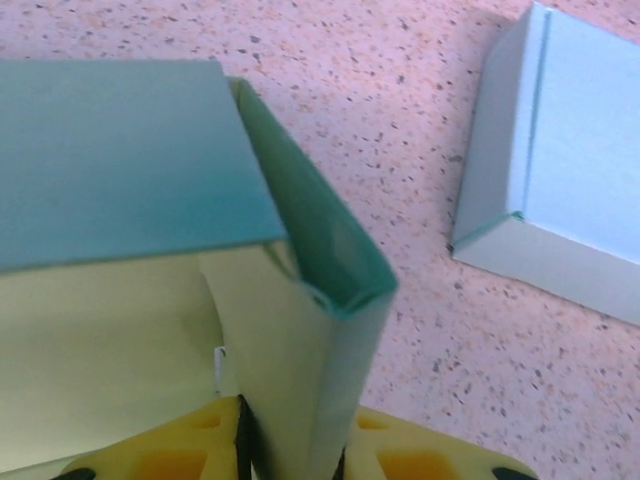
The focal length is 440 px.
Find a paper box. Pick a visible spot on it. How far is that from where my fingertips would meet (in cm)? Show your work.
Where the fingertips would meet: at (292, 423), depth ≈ 9.3 cm
Paper box: at (549, 202), depth ≈ 15.7 cm
Ahead = object depth - fingertip depth = 15.7 - 9.3 = 6.4 cm
Right of the fingertips ≈ 9.5 cm
Down from the fingertips ≈ -5.6 cm
Straight-line distance = sqrt(ahead^2 + right^2 + down^2) = sqrt(6.4^2 + 9.5^2 + (-5.6)^2) = 12.8 cm
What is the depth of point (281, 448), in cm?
7.5
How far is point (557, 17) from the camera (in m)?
0.18
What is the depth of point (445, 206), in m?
0.20
